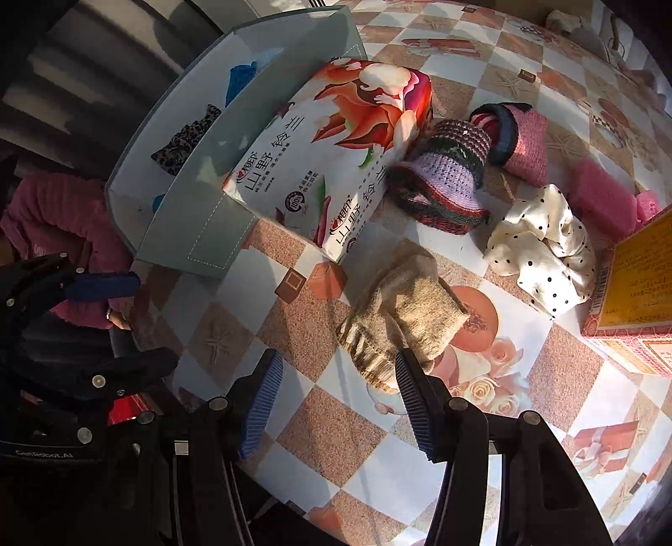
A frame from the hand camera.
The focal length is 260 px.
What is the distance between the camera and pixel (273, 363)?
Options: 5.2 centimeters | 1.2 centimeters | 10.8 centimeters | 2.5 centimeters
10.8 centimeters

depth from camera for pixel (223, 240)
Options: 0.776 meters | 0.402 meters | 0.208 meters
0.208 meters

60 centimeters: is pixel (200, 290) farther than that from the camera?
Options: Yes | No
No

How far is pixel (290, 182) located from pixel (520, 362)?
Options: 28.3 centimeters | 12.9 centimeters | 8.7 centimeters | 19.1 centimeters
19.1 centimeters

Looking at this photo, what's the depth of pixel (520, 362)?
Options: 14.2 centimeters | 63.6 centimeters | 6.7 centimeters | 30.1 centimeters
14.2 centimeters

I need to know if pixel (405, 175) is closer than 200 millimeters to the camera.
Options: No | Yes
Yes

